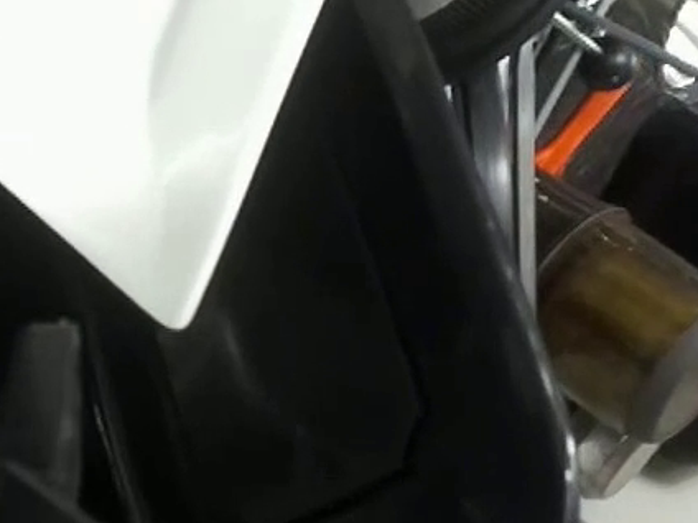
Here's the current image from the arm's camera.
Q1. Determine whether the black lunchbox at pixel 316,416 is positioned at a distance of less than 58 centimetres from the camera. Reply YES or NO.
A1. YES.

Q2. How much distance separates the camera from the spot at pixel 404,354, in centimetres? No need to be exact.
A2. ~26 centimetres.

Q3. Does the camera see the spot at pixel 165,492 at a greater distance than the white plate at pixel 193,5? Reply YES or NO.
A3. YES.

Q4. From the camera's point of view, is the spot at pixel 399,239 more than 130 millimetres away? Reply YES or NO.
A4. YES.

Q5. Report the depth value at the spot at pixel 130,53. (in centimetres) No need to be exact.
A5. ~24 centimetres.

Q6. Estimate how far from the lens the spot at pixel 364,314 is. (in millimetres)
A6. ~268 millimetres.

